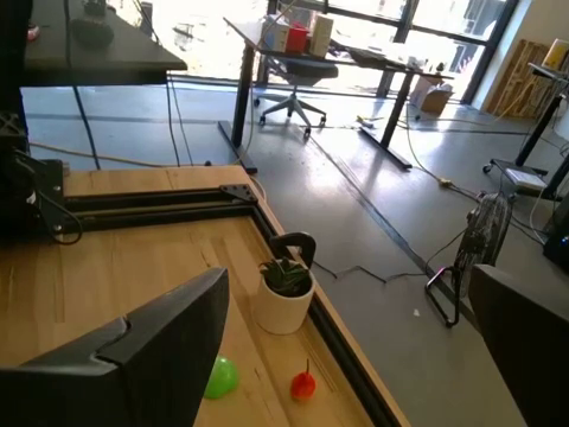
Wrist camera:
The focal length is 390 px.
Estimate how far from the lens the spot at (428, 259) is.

2208 millimetres

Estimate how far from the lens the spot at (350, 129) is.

3668 millimetres

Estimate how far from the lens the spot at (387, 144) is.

3404 millimetres

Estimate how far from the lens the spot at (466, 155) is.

3746 millimetres

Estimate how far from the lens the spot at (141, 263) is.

596 millimetres

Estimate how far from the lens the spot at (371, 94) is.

4595 millimetres

